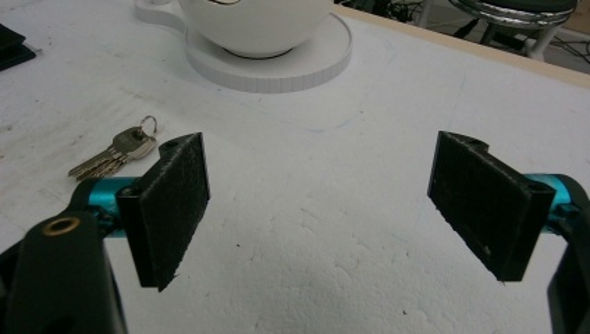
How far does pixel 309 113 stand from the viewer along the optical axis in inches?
9.66

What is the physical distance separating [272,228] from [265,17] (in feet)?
0.50

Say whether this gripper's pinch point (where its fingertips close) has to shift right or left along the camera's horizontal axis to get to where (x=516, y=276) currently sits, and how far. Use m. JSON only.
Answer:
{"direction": "right", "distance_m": 0.049}

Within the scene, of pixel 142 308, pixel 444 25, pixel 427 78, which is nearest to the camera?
pixel 142 308

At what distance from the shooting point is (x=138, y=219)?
7.1cm

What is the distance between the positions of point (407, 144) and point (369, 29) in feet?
0.60

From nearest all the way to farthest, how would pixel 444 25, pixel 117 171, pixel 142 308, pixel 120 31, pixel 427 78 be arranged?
pixel 142 308 < pixel 117 171 < pixel 427 78 < pixel 120 31 < pixel 444 25

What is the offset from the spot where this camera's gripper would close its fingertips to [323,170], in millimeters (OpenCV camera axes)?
(11, -4, 94)

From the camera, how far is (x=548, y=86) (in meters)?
0.28

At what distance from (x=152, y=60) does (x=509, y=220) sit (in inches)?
12.05

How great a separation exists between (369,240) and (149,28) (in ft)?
1.05

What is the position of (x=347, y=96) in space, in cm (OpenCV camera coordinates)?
(4.5, -6.0, 26.1)

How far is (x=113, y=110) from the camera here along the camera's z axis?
23.8cm

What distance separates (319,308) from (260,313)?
0.03m

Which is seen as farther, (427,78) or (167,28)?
(167,28)

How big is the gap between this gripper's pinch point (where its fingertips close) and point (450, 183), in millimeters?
44

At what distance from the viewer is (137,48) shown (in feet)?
0.99

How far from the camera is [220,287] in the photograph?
0.15 m

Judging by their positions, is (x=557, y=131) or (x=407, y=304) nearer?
(x=407, y=304)

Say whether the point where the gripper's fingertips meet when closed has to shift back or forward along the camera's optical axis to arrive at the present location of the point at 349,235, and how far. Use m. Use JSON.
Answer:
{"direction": "forward", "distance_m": 0.063}

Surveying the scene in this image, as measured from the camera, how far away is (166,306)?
14.6 cm

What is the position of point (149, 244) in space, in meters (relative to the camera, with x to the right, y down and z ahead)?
(-0.035, 0.019, 0.073)

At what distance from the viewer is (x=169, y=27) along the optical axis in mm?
331

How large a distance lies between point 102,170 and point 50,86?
122mm

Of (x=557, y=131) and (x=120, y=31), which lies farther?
(x=120, y=31)

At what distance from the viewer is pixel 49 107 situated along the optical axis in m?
0.24

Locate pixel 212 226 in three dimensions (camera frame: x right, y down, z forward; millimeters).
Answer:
(-48, 35, 176)
